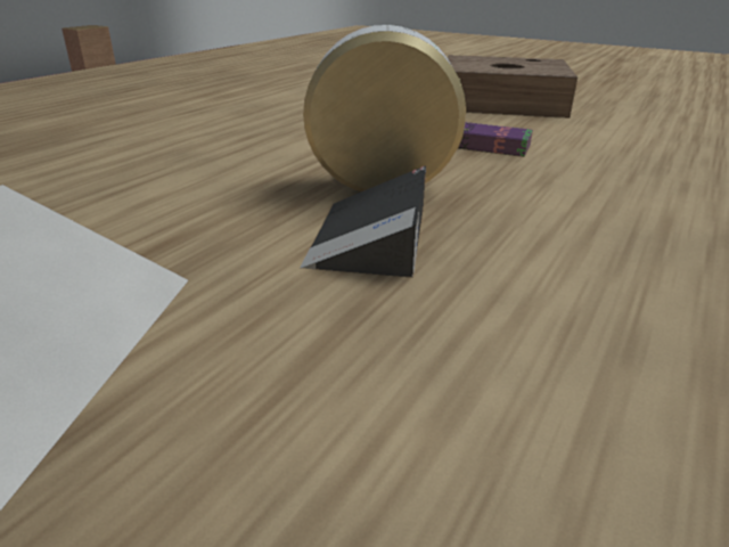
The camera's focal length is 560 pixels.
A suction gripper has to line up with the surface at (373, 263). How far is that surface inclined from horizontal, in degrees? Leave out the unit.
90
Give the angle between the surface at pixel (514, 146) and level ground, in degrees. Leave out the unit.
90
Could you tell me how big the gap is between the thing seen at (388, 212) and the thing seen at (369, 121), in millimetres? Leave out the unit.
11
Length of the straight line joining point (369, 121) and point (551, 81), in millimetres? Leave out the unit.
240
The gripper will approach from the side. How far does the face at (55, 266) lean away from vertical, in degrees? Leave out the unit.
62
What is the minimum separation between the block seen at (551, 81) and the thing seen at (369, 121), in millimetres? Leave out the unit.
168
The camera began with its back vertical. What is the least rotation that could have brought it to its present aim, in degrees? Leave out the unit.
30
